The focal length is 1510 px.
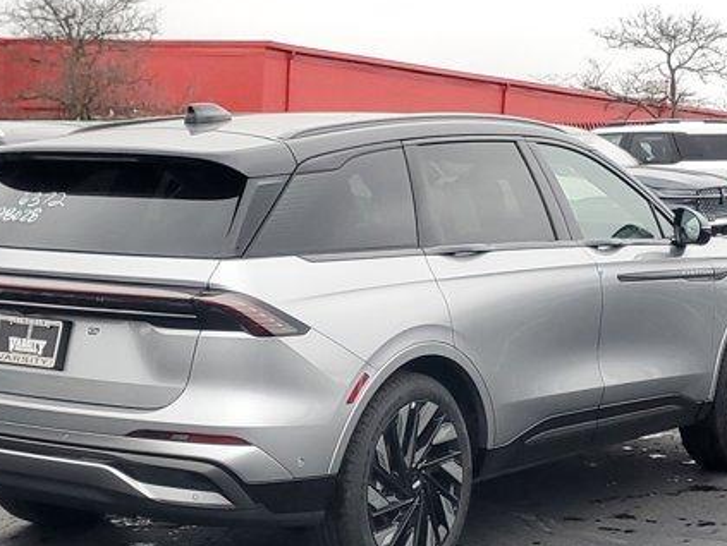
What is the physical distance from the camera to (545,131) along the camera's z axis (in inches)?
254

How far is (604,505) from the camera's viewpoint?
6.58 meters

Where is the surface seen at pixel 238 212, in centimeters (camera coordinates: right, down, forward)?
(-41, -20, 488)

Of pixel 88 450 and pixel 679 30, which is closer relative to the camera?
pixel 88 450

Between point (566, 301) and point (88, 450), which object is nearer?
point (88, 450)

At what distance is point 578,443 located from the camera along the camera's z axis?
240 inches

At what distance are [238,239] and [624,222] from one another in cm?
249

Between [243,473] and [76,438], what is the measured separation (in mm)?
558

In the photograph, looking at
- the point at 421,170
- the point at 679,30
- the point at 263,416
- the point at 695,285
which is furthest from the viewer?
the point at 679,30

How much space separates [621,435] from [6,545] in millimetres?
2567

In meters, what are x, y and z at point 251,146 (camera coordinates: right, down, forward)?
(-0.37, -0.42, 5.05)

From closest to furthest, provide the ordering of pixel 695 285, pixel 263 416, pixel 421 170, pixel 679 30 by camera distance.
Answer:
pixel 263 416 → pixel 421 170 → pixel 695 285 → pixel 679 30

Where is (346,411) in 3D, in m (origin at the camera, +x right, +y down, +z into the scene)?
(-0.06, 0.45, 4.86)

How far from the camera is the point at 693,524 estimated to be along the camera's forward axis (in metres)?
6.27

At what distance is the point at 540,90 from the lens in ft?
140

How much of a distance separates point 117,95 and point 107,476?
28331 millimetres

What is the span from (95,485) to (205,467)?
0.38 metres

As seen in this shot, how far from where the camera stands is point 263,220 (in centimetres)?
491

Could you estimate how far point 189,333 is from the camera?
467 cm

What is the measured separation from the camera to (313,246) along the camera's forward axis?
5.02 m

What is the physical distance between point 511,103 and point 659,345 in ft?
114

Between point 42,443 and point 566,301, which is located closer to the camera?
point 42,443

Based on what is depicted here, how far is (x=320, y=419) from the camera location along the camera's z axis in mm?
4782
